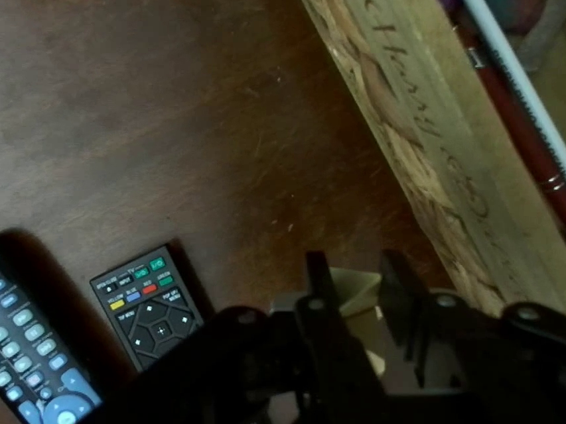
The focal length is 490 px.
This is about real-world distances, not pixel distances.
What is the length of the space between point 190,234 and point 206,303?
3.9 centimetres

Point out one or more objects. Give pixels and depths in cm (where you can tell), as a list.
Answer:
- white pencil (528, 98): 24.2 cm
- glossy dark red pen (513, 122)

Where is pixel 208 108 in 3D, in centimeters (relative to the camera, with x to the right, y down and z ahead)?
(-4.1, -5.6, 26.2)

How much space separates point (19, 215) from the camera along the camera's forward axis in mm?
262

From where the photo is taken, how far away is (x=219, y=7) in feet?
0.849

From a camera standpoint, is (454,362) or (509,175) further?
(509,175)

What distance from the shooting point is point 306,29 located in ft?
0.858

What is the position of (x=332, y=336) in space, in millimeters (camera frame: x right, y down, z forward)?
(11, 27, 107)

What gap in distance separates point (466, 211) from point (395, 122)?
4.6 centimetres

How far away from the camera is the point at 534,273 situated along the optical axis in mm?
164

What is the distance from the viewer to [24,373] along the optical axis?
9.48 inches

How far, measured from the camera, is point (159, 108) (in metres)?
0.261

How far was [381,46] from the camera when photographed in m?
0.181

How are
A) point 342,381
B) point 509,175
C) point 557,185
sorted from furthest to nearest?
point 557,185, point 509,175, point 342,381

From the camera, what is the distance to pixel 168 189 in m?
0.265

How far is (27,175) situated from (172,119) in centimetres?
8.4

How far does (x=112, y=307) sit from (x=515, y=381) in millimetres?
205

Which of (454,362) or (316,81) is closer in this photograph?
(454,362)
